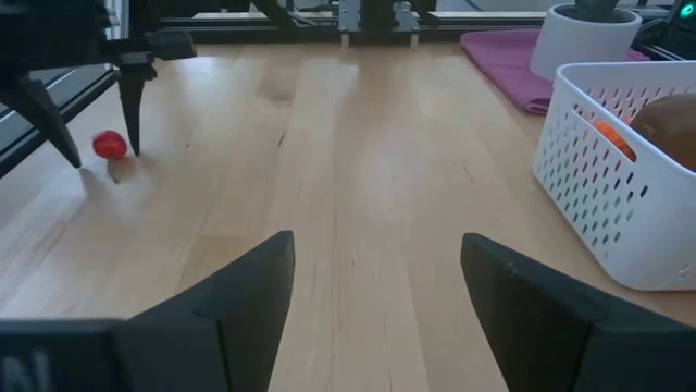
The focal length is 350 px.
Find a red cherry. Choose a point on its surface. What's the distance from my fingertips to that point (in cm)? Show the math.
Where the fingertips would meet: at (381, 254), depth ≈ 10.9 cm
Red cherry: at (110, 146), depth ≈ 30.8 cm
Ahead = object depth - fingertip depth = 30.8 - 10.9 = 19.9 cm
Right of the fingertips ≈ -21.8 cm
Down from the fingertips ≈ -6.0 cm
Total distance = sqrt(ahead^2 + right^2 + down^2) = sqrt(19.9^2 + (-21.8)^2 + (-6.0)^2) = 30.1 cm
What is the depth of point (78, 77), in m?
0.444
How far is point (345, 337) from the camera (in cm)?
19.4
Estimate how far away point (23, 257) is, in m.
0.235
